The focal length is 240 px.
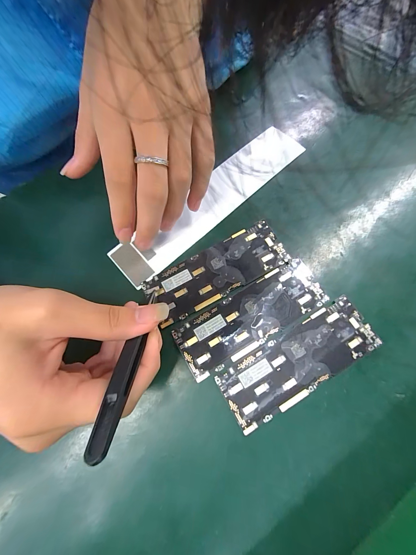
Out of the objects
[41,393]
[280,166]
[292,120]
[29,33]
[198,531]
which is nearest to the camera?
[41,393]

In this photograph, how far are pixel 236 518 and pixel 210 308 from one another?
0.137 m

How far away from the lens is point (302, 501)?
15.3 centimetres

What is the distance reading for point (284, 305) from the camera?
19.5 centimetres

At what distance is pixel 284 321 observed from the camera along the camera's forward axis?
191 mm

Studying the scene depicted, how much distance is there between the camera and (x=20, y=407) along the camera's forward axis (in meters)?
0.106

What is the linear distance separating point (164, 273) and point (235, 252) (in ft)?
0.212

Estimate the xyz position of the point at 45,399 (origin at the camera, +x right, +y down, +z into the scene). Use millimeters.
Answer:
(-75, 57, 110)

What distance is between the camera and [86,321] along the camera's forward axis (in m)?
0.136

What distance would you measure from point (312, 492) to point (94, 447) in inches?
5.74

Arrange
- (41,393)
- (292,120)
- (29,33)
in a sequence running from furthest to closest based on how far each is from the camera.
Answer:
(292,120)
(29,33)
(41,393)

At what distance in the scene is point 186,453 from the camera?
0.166 meters

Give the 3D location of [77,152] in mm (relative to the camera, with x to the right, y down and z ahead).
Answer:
(-98, -94, 177)

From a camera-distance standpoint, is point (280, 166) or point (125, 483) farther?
point (280, 166)

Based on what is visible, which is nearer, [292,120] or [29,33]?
[29,33]

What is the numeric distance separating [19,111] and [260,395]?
29.5cm

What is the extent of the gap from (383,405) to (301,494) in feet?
0.274

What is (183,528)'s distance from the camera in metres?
0.152

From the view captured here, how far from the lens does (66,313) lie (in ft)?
0.435

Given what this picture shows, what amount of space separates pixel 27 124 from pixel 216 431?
289mm

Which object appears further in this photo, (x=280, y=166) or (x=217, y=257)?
(x=280, y=166)

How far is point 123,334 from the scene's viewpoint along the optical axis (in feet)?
0.465

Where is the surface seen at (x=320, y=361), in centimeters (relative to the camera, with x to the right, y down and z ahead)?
(8.6, 6.4, 18.1)
